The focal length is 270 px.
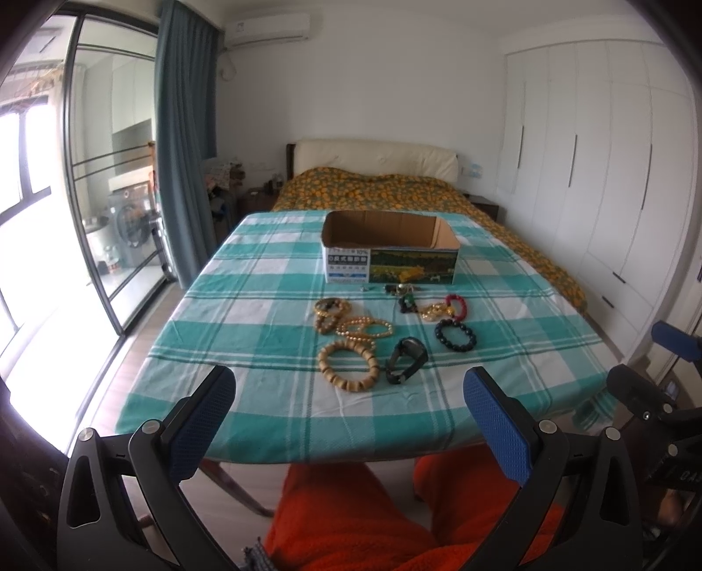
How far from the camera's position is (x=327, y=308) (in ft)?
1.590

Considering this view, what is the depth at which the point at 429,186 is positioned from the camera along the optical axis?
2394 millimetres

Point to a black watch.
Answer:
[406,360]

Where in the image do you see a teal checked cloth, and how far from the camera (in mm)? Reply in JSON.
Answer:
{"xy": [263, 308], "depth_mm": 485}

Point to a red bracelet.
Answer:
(456,305)

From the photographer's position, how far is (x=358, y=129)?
2388 mm

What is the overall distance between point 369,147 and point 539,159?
1712 mm

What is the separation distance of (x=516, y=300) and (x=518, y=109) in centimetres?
286.4

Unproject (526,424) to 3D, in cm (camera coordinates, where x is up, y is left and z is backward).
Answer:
(-4.3, -5.8, -6.6)

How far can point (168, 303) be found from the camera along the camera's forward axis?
1.741m

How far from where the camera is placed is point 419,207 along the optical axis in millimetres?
2127

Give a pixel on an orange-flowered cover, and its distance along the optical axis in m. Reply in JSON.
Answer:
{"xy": [395, 189], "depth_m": 2.318}

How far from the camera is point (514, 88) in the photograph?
1.929 m

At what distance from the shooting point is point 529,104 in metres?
1.799

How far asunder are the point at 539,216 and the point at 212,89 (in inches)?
138.12

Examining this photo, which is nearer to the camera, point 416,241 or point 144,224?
point 416,241

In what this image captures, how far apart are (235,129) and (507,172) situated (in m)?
3.013

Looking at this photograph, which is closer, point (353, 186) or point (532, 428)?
point (532, 428)

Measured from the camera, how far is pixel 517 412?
0.073m

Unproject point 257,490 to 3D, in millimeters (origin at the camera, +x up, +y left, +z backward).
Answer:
(-737, 335, -762)

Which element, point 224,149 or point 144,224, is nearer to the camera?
point 144,224

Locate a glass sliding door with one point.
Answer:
[101, 198]

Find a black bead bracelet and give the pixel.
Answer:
(454, 336)
